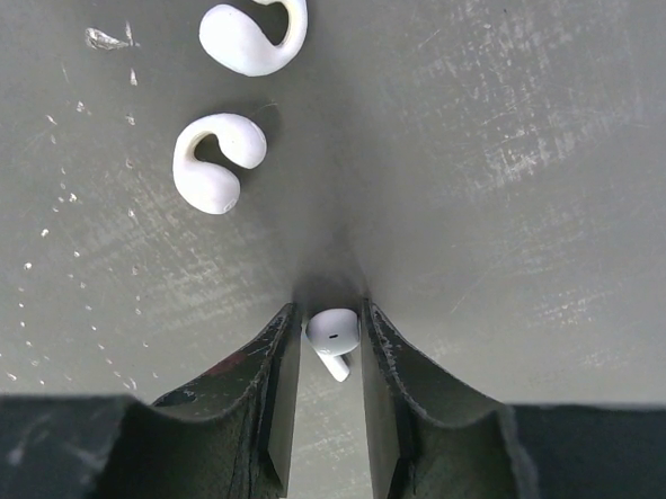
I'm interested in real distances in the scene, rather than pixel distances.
| point (x=610, y=20) to point (x=349, y=19) straight line | 0.064 m |
| point (x=515, y=356) to point (x=64, y=175) straight line | 0.159 m |
| point (x=240, y=338) to point (x=532, y=273) straight line | 0.102 m |
| closer one (point (x=515, y=356), point (x=96, y=406)) | point (x=96, y=406) |
| point (x=349, y=19) distance to camera | 0.110 m |
